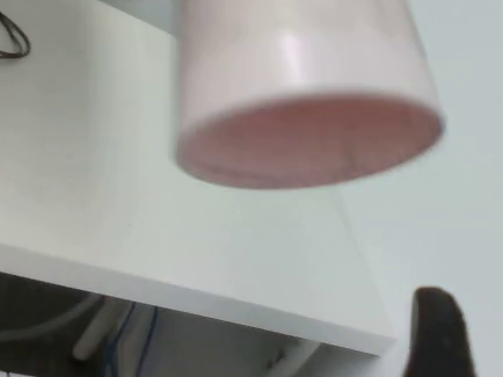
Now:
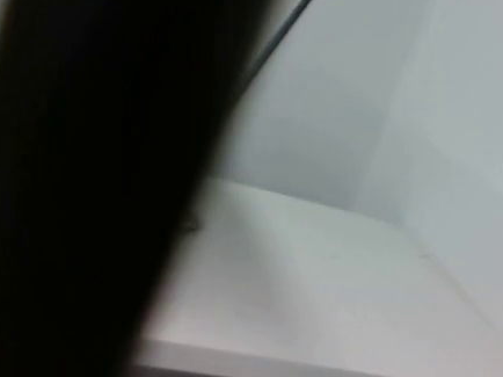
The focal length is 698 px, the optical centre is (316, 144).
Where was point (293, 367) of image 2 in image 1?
[80, 277]
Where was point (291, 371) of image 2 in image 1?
[77, 281]
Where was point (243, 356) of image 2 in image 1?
[15, 257]
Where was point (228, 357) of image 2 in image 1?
out of view
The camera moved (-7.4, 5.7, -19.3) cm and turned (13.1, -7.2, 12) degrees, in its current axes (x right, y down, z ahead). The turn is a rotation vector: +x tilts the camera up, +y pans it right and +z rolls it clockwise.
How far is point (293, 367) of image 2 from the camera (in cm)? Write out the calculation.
Same point in image 1: (80, 277)
Lens distortion: small
Without the rotation = (80, 277) rotated by (-13.1, 7.2, -12) degrees = (210, 486)
Disparity in y = 486 - 367 = 119 px
Pixels from centre = 486 - 144 = 342 px
Depth = (focal length * move down - pixels from centre * move ahead) / disparity = (698 * 5.7 - 342 * (-19.3)) / 119 = (3978.6 - (-6600.6)) / 119 = 10579.2 / 119 = 88.9 cm
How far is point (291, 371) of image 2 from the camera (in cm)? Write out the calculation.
Same point in image 1: (77, 281)
Lens distortion: small
Without the rotation = (77, 281) rotated by (-13.1, 7.2, -12) degrees = (208, 491)
Disparity in y = 491 - 371 = 120 px
Pixels from centre = 491 - 144 = 347 px
Depth = (focal length * move down - pixels from centre * move ahead) / disparity = (698 * 5.7 - 347 * (-19.3)) / 120 = (3978.6 - (-6697.1)) / 120 = 10675.7 / 120 = 89.0 cm
